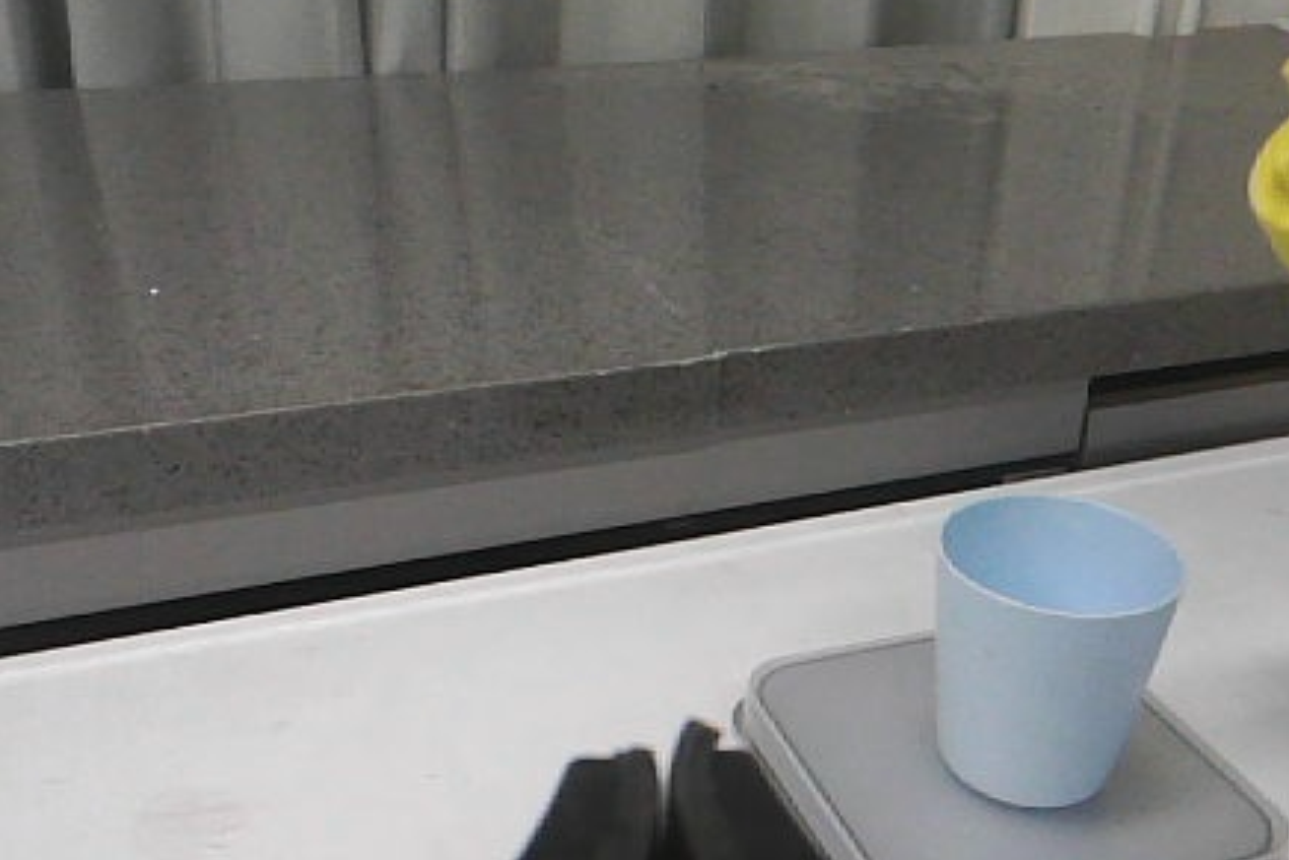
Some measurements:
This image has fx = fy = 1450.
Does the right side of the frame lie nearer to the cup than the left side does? Yes
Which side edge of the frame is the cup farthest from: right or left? Left
